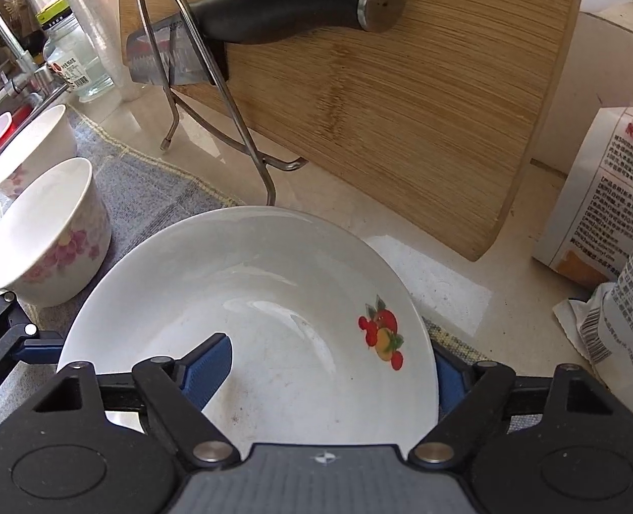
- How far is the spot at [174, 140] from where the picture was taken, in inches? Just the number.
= 11.3
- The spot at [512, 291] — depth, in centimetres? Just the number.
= 16.5
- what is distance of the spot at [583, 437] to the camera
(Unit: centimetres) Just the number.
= 4.9
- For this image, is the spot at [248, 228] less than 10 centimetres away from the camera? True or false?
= false
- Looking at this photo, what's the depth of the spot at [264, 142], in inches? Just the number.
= 10.1
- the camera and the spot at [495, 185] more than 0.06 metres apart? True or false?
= true
